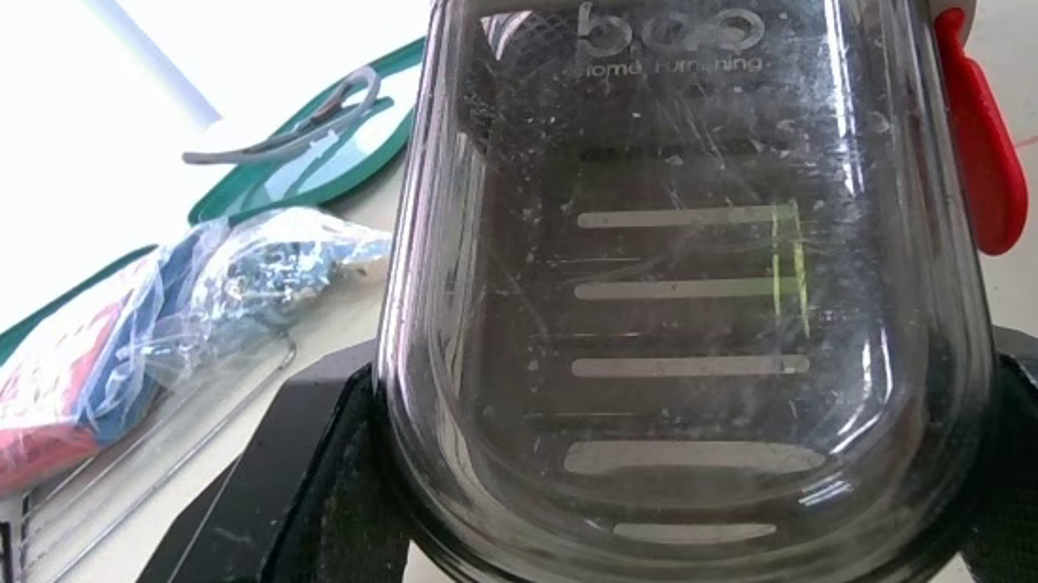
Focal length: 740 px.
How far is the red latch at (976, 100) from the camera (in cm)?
9.4
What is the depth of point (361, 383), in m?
0.080
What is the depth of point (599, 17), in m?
0.088
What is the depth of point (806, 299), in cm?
7.3
